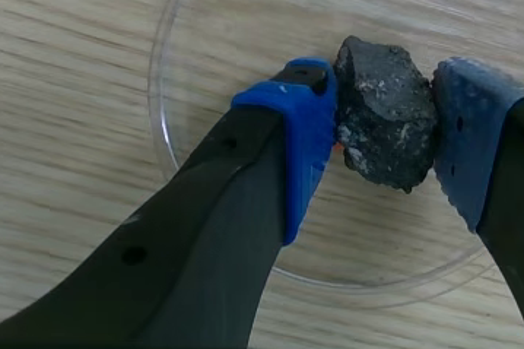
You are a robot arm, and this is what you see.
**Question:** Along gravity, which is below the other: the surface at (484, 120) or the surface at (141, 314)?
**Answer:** the surface at (484, 120)

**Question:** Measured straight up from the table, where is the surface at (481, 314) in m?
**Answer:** roughly 0.000 m

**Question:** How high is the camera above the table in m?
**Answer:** roughly 0.129 m

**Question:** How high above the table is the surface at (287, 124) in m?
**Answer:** roughly 0.017 m

